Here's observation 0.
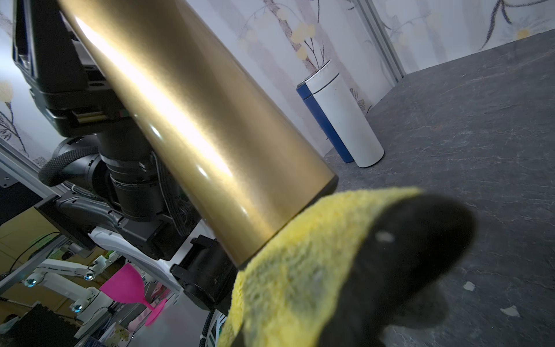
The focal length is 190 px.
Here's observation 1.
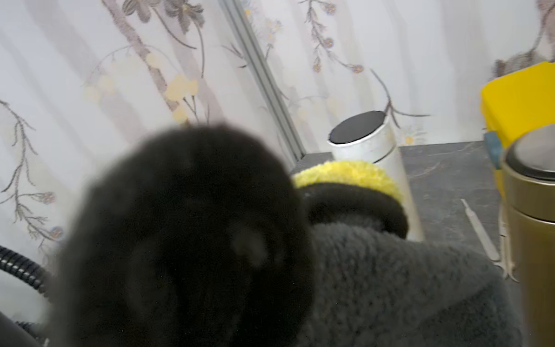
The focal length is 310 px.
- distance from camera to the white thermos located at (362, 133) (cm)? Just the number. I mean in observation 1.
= 34.1
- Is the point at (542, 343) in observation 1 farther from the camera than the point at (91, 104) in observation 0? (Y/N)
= Y
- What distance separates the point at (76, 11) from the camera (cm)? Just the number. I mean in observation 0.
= 8.6
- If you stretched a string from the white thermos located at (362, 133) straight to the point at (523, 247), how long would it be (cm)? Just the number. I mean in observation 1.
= 15.9
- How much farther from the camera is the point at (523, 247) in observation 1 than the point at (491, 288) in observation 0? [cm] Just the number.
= 5.2
